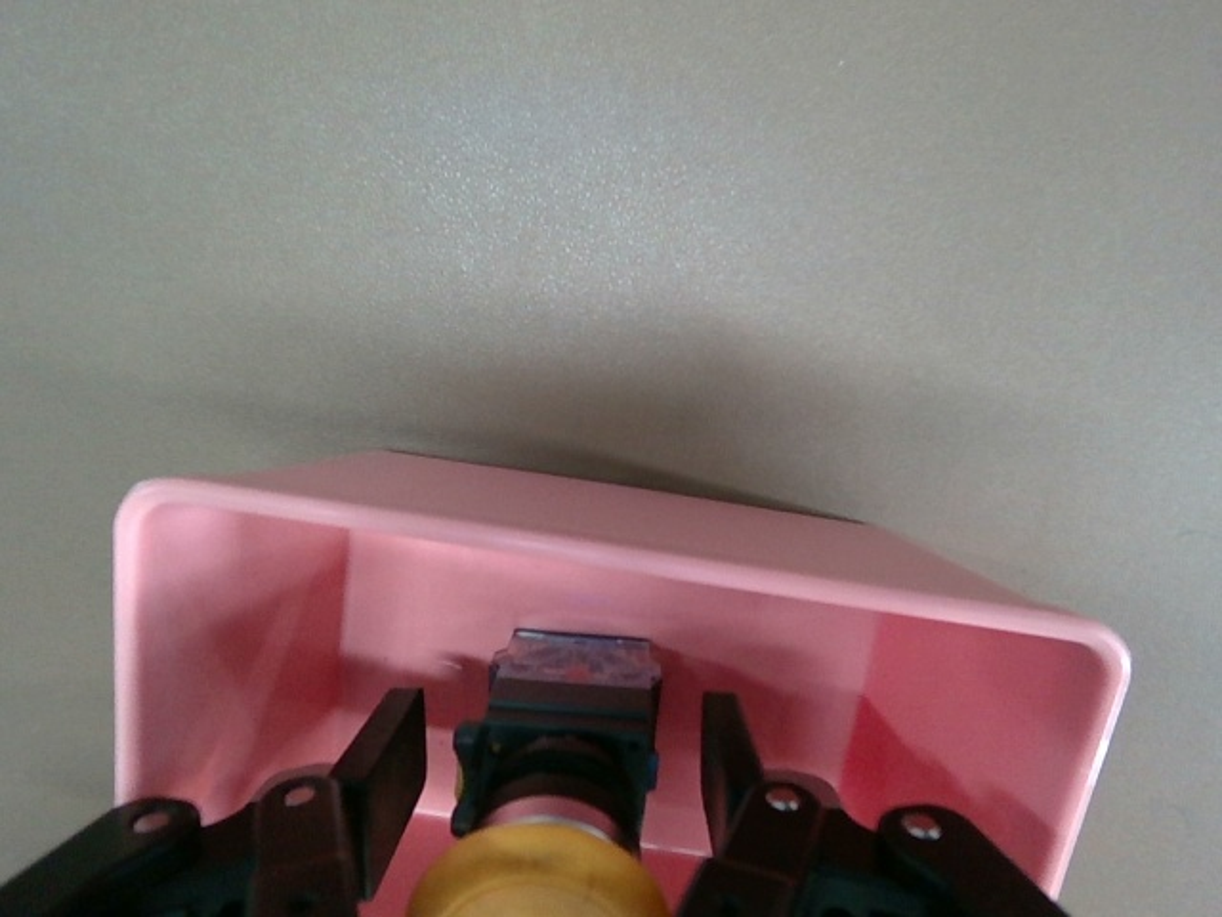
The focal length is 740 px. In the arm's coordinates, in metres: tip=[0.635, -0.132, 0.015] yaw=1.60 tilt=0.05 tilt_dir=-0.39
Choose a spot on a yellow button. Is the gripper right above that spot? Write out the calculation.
Yellow button: at (506, 870)
Where the gripper would land: (573, 687)
Error right in the picture: about -0.003 m
Error up in the picture: about 0.013 m (measured in the arm's xy plane; from this camera angle, the point appears below the landing spot)
Picture right, in the arm's axes = (cos(yaw), sin(yaw)) = (cos(1.60), sin(1.60)) = (-0.029, 1.000)
Picture up, in the arm's axes = (-sin(yaw), cos(yaw)) = (-1.000, -0.029)
Move = error right * picture right + error up * picture up = -0.003 * (-0.029, 1.000) + 0.013 * (-1.000, -0.029) = (-0.013, -0.003) m
Target = tip + move = (0.635, -0.132) + (-0.013, -0.003) = (0.622, -0.135) m
Length of the move = sqrt((-0.013)^2 + (-0.003)^2) = 0.013 m
Lined up (within 0.02 m)? 0.013 < 0.02, so yes
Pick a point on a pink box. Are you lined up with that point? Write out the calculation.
Pink box: at (287, 593)
Where the gripper would land: (573, 687)
Error right in the picture: about -0.054 m
Error up in the picture: about 0.036 m
Picture right, in the arm's axes = (cos(yaw), sin(yaw)) = (cos(1.60), sin(1.60)) = (-0.029, 1.000)
Picture up, in the arm's axes = (-sin(yaw), cos(yaw)) = (-1.000, -0.029)
Move = error right * picture right + error up * picture up = -0.054 * (-0.029, 1.000) + 0.036 * (-1.000, -0.029) = (-0.034, -0.055) m
Target = tip + move = (0.635, -0.132) + (-0.034, -0.055) = (0.601, -0.187) m
Length of the move = sqrt((-0.034)^2 + (-0.055)^2) = 0.065 m
Lined up (within 0.02 m)? 0.065 >= 0.02, so no
